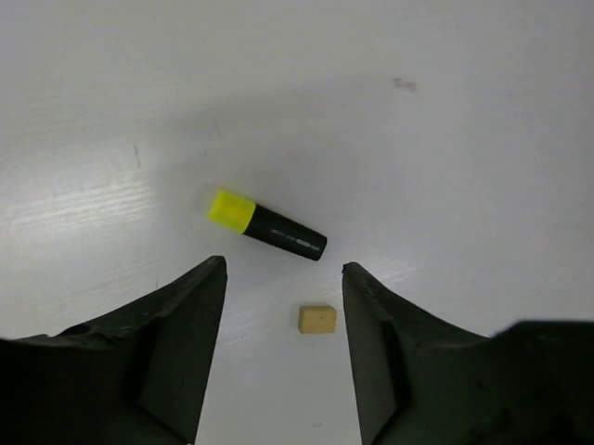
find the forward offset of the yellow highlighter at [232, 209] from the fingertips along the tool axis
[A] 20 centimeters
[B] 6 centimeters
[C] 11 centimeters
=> [C]
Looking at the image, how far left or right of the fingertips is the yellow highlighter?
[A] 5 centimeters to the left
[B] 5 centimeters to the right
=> [A]
